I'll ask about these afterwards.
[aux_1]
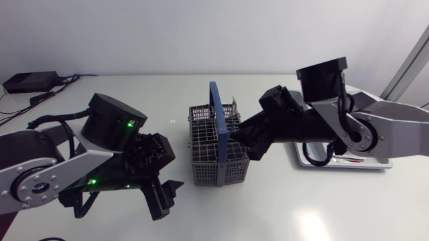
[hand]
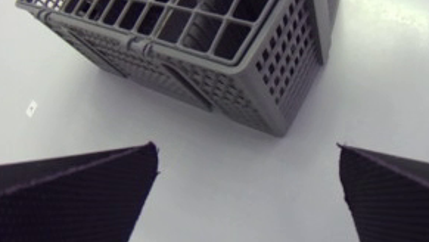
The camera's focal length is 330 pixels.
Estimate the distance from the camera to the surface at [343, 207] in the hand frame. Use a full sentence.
The photo places the surface at [343, 207] in the hand frame at a depth of 211 mm.
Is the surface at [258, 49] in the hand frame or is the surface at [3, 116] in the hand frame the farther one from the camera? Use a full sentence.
From the camera's viewpoint, the farther of the surface at [258, 49] in the hand frame and the surface at [3, 116] in the hand frame is the surface at [3, 116] in the hand frame.
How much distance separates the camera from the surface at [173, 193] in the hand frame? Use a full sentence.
The camera's distance to the surface at [173, 193] in the hand frame comes out to 260 mm.
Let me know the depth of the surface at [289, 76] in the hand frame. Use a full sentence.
The estimated depth of the surface at [289, 76] in the hand frame from the camera is 191 mm.
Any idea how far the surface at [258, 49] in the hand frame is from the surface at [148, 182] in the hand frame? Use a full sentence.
The distance from the surface at [258, 49] in the hand frame to the surface at [148, 182] in the hand frame is 71 mm.
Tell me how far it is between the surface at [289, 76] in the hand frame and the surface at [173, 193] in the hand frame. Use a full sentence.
Taking depth into account, the surface at [289, 76] in the hand frame and the surface at [173, 193] in the hand frame are 133 mm apart.
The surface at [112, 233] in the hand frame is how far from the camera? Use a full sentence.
The surface at [112, 233] in the hand frame lies at roughly 83 mm from the camera.
